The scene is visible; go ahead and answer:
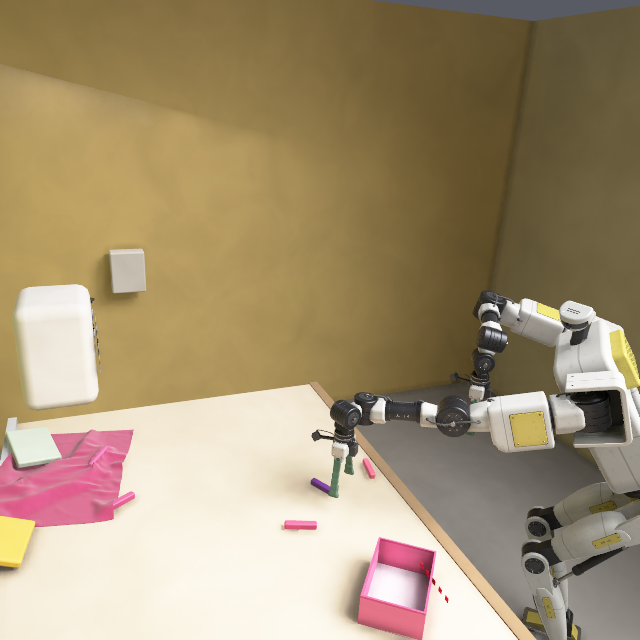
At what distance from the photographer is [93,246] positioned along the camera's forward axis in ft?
10.470

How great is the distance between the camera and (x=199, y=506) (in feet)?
6.034

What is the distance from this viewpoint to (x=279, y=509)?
184.5 centimetres

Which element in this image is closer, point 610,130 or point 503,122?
point 610,130

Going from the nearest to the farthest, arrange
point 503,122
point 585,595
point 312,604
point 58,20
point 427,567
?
point 312,604, point 427,567, point 585,595, point 58,20, point 503,122

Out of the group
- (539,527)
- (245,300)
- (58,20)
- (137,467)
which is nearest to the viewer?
(137,467)

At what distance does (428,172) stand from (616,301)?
139.3 cm

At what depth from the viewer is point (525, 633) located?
1446mm

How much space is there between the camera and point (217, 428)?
2.278m

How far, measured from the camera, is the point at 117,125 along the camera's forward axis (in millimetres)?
3031

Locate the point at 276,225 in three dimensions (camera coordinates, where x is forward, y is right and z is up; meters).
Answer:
(3.545, -0.265, 0.575)

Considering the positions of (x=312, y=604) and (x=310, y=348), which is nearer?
(x=312, y=604)

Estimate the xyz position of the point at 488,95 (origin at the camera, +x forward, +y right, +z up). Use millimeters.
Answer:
(3782, 1094, 1458)

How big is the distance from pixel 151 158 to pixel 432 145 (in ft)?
5.783

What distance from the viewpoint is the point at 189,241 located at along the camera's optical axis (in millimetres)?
3379

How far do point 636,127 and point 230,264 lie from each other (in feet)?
7.774

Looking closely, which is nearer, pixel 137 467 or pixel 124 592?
pixel 124 592

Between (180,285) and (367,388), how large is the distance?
1.575 meters

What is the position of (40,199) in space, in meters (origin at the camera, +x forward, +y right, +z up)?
(3.015, -1.446, 0.624)

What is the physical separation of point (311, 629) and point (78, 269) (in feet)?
7.986

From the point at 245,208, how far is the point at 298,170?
1.286 ft

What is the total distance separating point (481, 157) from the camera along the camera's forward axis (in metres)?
3.923

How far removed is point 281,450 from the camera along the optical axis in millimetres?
2157
